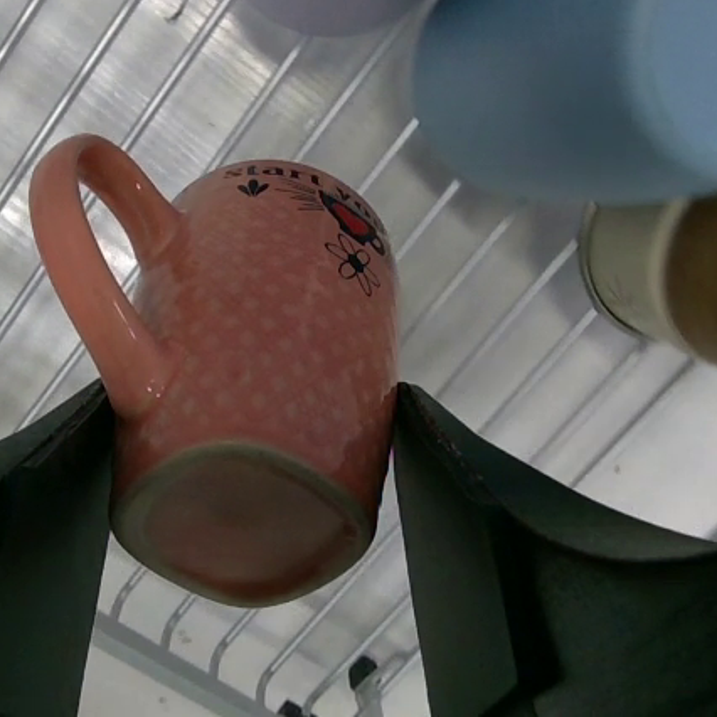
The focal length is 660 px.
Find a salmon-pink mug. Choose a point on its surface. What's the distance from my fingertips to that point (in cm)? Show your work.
Where the fingertips would meet: at (260, 395), depth ≈ 14.9 cm
Salmon-pink mug: at (249, 359), depth ≈ 11.4 cm
Forward = object depth - fingertip depth = 11.4 - 14.9 = -3.5 cm
Right of the fingertips ≈ -0.1 cm
Down from the fingertips ≈ -1.0 cm
Total distance = √(forward² + right² + down²) = √((-3.5)² + (-0.1)² + (-1.0)²) = 3.6 cm
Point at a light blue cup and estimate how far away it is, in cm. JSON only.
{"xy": [632, 56], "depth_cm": 11.5}
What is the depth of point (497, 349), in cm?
29.0
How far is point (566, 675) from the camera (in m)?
0.061
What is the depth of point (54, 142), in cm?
25.5
